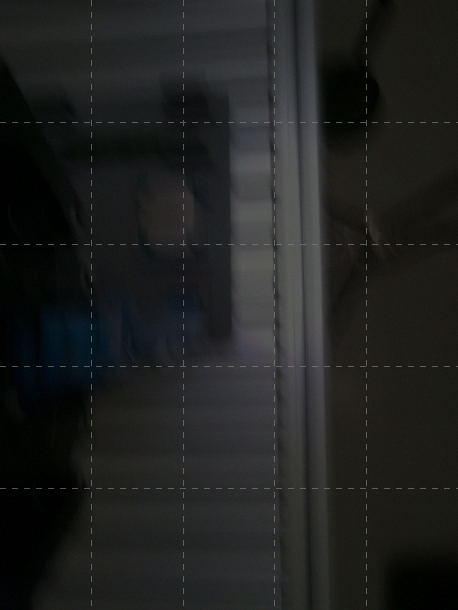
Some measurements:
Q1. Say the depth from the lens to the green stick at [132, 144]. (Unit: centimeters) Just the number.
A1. 28.2

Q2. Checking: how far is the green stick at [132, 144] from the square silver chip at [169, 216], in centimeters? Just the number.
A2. 6.1

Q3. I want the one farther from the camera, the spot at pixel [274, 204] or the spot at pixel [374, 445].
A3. spot at pixel [374, 445]

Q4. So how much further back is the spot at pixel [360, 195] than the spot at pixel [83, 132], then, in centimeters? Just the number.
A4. 82.3

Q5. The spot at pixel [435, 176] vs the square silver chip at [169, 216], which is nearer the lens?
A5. square silver chip at [169, 216]

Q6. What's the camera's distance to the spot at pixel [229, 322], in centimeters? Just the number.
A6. 30.4

